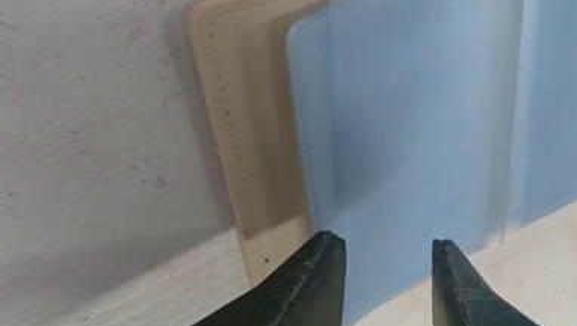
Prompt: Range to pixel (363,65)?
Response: About 152 mm.

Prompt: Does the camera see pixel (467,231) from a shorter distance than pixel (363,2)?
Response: No.

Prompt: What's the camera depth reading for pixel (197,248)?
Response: About 160 mm.

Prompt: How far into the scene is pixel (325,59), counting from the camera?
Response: About 147 mm.

